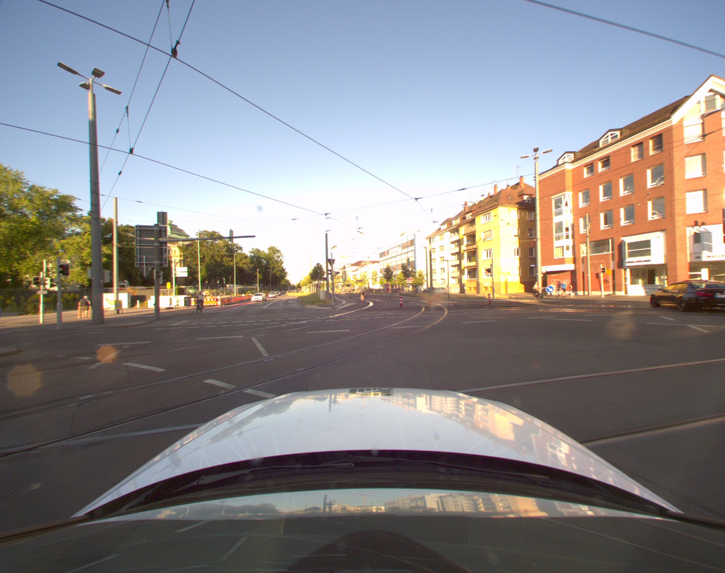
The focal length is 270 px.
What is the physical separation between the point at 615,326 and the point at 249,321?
15.0 m

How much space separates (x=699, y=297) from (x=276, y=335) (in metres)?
18.1

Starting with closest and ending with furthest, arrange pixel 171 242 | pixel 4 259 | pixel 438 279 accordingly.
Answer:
pixel 171 242
pixel 4 259
pixel 438 279

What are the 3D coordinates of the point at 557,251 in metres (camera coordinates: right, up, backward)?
(25.60, 4.48, -36.61)

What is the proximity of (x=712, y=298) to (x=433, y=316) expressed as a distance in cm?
1188

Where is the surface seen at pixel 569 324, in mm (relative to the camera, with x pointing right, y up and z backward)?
(6770, -1312, -9114)

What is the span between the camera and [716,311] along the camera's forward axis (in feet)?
39.6

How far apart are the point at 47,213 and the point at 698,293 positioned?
238 ft

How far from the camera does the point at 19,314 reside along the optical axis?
27152mm

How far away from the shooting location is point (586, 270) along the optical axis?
110 ft

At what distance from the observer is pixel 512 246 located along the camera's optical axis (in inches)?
1809

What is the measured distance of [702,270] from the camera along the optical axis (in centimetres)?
2674

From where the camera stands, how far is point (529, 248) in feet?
154

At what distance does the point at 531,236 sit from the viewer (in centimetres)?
4694

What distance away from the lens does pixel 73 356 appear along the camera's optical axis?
714 cm

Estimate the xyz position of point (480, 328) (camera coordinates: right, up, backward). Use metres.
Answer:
(3.84, -1.47, -9.28)

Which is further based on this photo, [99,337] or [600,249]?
[600,249]

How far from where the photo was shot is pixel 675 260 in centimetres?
2588

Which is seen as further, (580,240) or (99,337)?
(580,240)

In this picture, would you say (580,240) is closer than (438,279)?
Yes

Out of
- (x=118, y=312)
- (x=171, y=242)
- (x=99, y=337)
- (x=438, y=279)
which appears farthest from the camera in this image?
(x=438, y=279)

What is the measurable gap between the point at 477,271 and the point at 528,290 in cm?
1081

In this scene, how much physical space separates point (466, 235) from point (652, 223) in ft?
105
